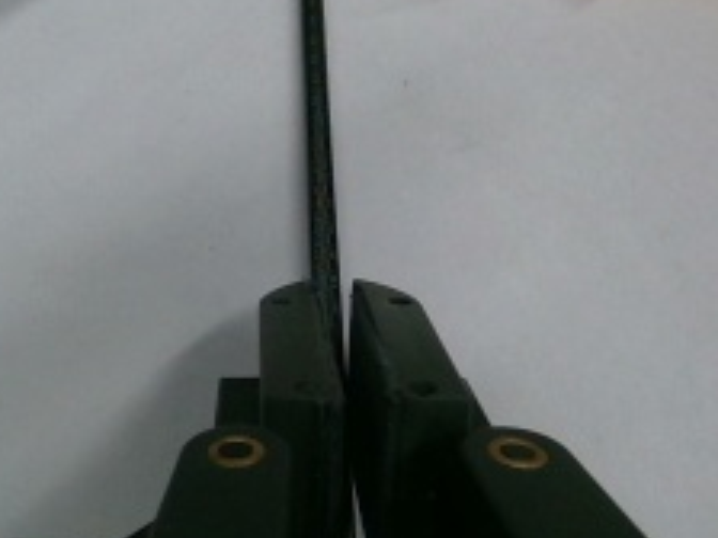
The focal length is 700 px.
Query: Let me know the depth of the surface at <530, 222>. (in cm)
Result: The surface at <530, 222> sits about 13.4 cm away.
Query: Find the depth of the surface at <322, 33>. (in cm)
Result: About 14.5 cm.
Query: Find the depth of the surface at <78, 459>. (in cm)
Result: Somewhere near 10.3 cm.
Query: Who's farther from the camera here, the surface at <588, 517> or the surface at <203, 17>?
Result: My answer is the surface at <203, 17>.
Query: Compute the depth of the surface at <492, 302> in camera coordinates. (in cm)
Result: The camera is 12.5 cm from the surface at <492, 302>.
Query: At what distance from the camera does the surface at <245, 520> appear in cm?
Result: It's about 5.9 cm away.
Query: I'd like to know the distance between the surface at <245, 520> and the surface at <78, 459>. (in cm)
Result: 5.6 cm
